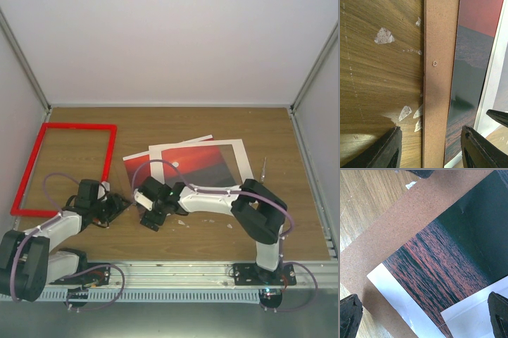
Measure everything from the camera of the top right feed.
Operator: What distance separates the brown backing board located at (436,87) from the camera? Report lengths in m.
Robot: 0.112 m
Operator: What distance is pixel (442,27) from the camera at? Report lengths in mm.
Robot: 103 mm
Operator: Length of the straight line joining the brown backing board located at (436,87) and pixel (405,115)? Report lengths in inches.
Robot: 1.3 in
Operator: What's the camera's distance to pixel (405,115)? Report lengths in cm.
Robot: 9.9 cm
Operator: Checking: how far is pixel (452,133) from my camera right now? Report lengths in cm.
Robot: 14.7 cm
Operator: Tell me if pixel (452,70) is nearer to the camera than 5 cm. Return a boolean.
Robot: false
